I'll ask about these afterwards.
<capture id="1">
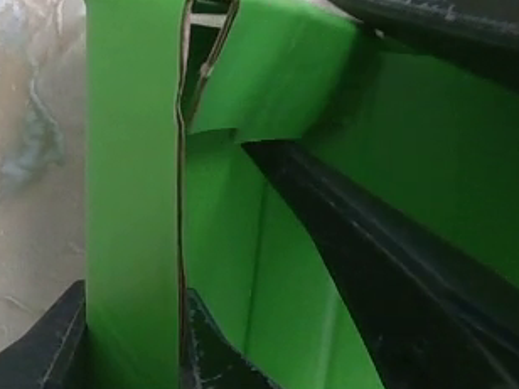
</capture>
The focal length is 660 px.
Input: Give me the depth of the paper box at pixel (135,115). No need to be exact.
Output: 10 centimeters
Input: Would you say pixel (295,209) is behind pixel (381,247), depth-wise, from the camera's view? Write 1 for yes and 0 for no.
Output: 1
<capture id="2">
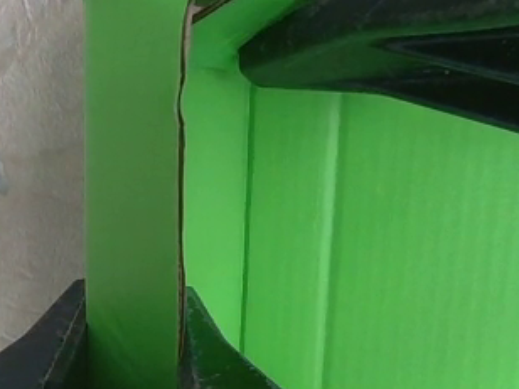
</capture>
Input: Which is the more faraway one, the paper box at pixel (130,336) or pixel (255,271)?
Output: Pixel (255,271)
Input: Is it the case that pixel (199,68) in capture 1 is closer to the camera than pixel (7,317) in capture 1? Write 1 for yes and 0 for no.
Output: 1
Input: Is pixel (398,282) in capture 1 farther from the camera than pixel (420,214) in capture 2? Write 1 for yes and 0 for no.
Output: 0
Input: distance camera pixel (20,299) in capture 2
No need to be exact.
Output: 16 centimeters
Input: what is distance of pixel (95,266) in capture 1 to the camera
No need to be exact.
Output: 11 centimeters
